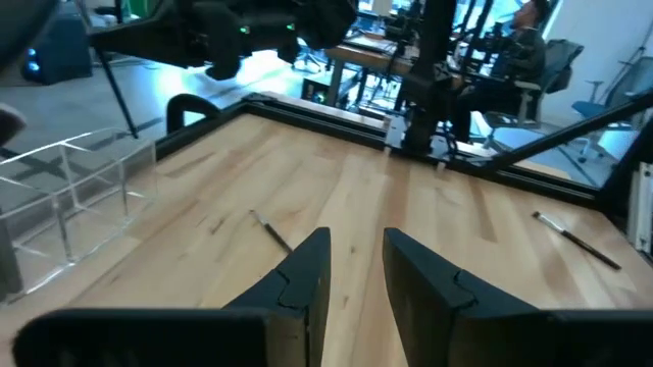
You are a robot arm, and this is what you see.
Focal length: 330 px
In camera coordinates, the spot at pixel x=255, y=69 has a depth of 4.047 m.
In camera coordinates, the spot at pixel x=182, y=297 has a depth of 0.289 m.
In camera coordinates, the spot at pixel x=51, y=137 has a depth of 2.004 m.
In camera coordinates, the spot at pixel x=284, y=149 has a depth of 0.583 m.
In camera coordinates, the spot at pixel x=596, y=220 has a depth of 0.572 m.
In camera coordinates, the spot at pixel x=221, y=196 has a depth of 0.428 m.
